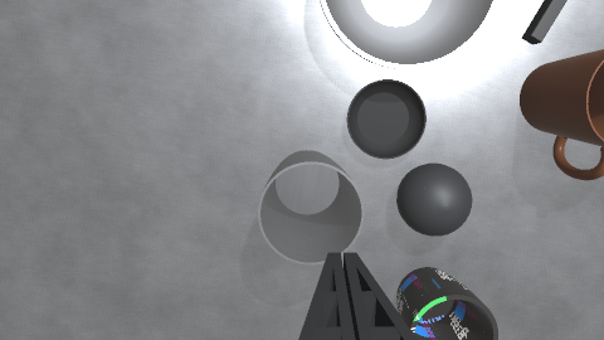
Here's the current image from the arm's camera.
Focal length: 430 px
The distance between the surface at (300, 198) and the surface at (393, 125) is 0.126 m.
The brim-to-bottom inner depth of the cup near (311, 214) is 0.123 m.
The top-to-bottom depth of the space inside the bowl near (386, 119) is 0.019 m.
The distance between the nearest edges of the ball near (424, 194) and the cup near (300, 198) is 0.051 m.
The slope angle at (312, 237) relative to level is 87°.
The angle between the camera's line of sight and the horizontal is 80°.
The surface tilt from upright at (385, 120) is 90°.
